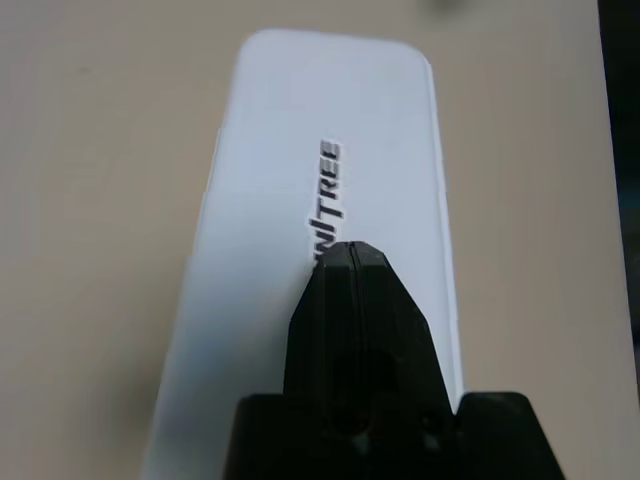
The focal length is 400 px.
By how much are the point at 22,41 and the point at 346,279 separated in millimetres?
211

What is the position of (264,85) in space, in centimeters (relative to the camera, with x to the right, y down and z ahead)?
(-2.1, -6.0, 15.4)

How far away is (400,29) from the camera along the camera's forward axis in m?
0.220

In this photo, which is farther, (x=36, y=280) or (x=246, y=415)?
(x=36, y=280)

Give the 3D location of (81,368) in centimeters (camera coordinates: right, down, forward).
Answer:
(-8.0, 4.4, 13.1)

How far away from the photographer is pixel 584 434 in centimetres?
13.2

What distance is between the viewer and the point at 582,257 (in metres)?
0.163

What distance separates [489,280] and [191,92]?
0.517 feet

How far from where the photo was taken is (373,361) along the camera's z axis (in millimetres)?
73

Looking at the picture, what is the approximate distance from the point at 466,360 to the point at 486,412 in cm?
8.6

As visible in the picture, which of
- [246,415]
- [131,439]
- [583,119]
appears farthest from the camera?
[583,119]

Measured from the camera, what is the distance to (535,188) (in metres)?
0.177

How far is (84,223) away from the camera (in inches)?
6.05

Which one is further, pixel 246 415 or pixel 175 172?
pixel 175 172

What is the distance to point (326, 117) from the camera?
0.484 ft

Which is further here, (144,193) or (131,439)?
(144,193)

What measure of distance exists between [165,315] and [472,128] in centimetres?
16.0

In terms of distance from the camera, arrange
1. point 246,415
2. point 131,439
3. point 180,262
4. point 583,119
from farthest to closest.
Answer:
point 583,119, point 180,262, point 131,439, point 246,415

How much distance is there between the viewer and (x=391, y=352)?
0.075 meters

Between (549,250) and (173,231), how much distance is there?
0.504 ft

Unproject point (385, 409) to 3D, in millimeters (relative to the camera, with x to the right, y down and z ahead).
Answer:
(11, 27, 62)

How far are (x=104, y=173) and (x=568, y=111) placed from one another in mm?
222

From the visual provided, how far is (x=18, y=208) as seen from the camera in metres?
0.154
